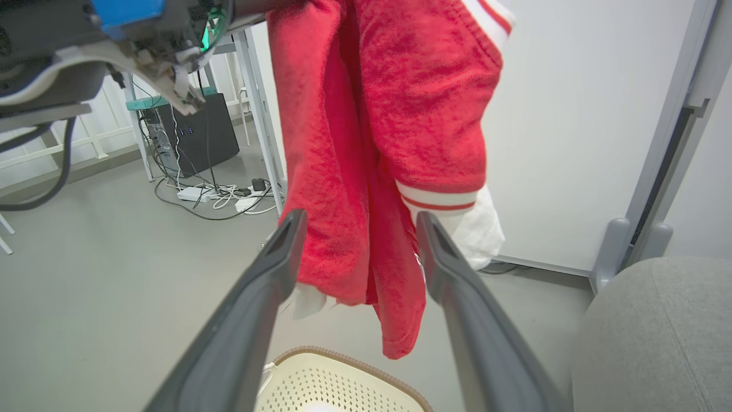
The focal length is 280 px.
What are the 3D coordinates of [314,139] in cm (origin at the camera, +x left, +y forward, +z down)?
(2.3, 13.1, -3.0)

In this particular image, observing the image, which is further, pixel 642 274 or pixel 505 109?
pixel 505 109

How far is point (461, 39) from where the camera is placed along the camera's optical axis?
0.348 feet

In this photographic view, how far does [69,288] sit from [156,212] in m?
0.53

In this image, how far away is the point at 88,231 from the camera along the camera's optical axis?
1273 mm

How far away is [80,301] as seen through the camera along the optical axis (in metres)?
0.86

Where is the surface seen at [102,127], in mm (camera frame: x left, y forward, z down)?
(2053, 2103, -593)

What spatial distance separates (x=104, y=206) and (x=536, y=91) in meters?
2.05

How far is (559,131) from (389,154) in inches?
24.78

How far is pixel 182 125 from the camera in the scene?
169.0 cm

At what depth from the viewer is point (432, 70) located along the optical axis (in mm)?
108

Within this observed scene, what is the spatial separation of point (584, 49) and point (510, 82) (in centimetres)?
13.5

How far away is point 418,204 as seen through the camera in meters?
0.13

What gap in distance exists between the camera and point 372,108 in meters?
0.12

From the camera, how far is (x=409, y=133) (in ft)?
0.38

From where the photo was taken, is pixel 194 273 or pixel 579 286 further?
pixel 194 273

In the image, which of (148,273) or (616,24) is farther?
(148,273)

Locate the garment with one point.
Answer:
(372, 172)
